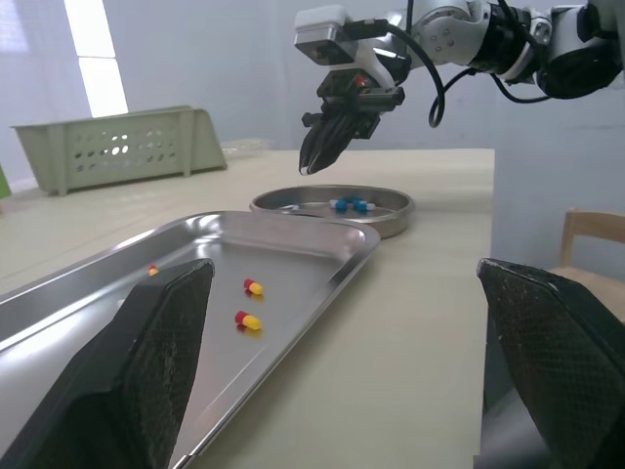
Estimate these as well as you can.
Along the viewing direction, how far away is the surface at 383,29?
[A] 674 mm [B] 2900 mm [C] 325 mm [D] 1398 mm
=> [C] 325 mm
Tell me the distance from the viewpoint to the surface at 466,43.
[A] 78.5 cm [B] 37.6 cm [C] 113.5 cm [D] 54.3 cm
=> [B] 37.6 cm
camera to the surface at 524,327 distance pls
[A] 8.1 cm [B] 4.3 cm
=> [A] 8.1 cm
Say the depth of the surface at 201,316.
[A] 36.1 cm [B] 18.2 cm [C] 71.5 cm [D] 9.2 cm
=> [D] 9.2 cm
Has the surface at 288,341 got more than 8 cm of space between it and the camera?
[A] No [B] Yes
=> [B] Yes
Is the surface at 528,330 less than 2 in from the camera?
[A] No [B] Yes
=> [A] No
